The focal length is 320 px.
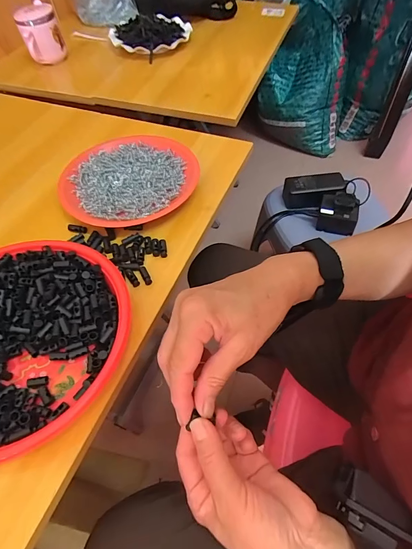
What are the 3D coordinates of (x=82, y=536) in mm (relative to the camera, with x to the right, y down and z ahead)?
(-182, 391, 477)

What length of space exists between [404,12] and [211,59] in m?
0.724

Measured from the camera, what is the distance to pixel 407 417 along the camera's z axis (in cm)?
26.3

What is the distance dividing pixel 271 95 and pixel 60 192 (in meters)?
1.108

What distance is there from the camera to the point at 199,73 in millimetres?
801

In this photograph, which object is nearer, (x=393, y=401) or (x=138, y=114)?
(x=393, y=401)

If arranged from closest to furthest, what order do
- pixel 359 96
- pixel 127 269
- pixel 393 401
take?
pixel 393 401 → pixel 127 269 → pixel 359 96

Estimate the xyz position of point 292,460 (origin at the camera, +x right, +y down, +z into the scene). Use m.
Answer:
(0.124, 0.263, 0.437)

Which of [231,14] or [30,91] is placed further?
[231,14]

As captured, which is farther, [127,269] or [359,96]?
[359,96]

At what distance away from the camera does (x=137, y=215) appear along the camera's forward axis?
450mm

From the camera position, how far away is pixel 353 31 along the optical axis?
111.5 cm

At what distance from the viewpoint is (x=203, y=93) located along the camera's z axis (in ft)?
2.783

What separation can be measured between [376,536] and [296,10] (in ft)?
3.840

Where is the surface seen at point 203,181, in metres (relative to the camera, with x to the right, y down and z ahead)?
(-0.001, -0.137, 0.486)

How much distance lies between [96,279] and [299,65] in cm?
125.5

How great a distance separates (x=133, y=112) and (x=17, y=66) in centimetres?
35.6

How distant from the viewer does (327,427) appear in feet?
1.445

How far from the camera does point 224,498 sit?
20.7 centimetres

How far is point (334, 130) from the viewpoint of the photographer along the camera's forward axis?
4.173 ft

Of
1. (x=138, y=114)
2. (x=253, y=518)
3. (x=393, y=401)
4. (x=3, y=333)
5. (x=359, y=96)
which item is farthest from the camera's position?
(x=359, y=96)

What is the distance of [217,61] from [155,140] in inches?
17.06

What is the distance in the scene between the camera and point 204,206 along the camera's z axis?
46.0 centimetres
